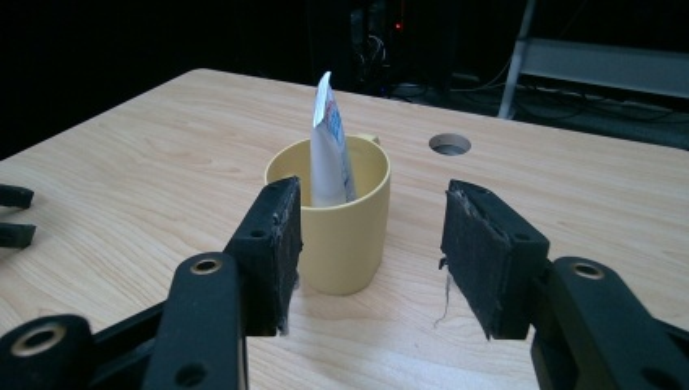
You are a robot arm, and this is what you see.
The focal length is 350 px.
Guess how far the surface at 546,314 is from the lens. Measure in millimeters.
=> 69 millimeters
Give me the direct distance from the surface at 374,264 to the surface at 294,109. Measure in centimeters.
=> 33.5 centimeters
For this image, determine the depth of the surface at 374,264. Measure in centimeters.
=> 27.4 centimeters
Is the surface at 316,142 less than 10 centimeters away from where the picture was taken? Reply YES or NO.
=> NO
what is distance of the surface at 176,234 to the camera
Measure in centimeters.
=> 35.0 centimeters
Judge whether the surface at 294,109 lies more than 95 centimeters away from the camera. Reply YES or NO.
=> NO
